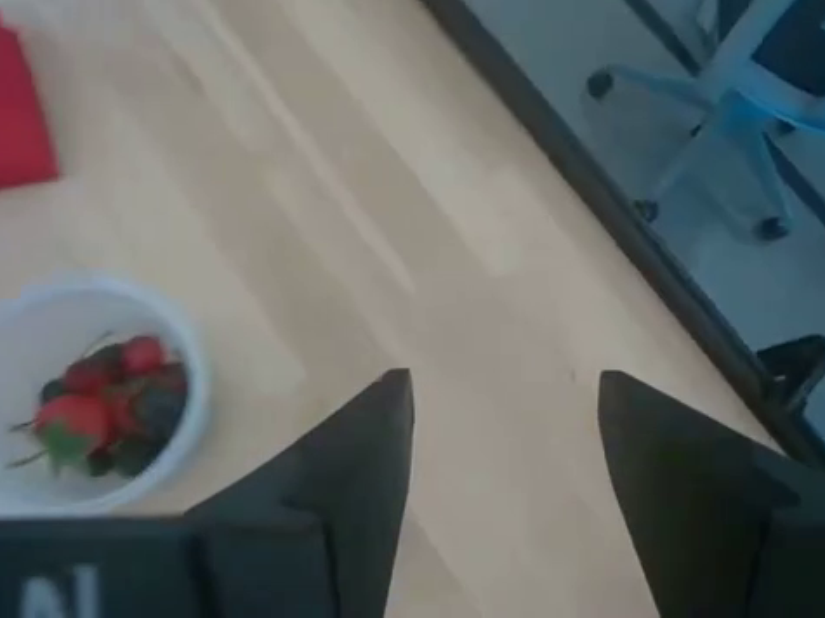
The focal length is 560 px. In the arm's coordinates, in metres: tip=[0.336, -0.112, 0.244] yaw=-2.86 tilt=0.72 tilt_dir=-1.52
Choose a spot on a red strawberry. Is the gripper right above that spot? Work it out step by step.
Red strawberry: at (143, 351)
Spot straight below the gripper: (401, 474)
Gap right in the image: about -0.150 m
Gap up in the image: about 0.061 m
Image right, in the arm's axes = (cos(yaw), sin(yaw)) = (cos(-2.86), sin(-2.86)) = (-0.961, -0.278)
Image up, in the arm's axes = (-sin(yaw), cos(yaw)) = (0.278, -0.961)
Move = gap right * image right + gap up * image up = -0.150 * (-0.961, -0.278) + 0.061 * (0.278, -0.961) = (0.161, -0.017) m
Goal = tip + move = (0.336, -0.112) + (0.161, -0.017) = (0.497, -0.129) m
Distance to move = sqrt(0.161^2 + (-0.017)^2) = 0.162 m
Lined up (within 0.02 m)? 0.162 >= 0.02, so no
